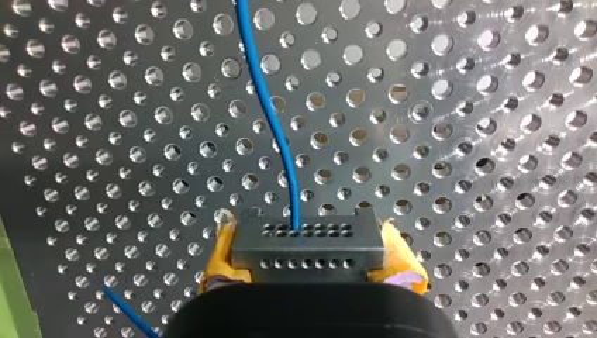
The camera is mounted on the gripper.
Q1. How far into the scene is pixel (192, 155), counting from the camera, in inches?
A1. 9.0

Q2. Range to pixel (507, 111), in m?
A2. 0.202

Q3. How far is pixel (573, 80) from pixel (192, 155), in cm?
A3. 18.9

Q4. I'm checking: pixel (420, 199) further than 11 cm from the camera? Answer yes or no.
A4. yes

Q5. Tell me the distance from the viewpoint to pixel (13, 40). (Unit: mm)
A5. 217

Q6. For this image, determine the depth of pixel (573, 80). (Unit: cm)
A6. 19.4

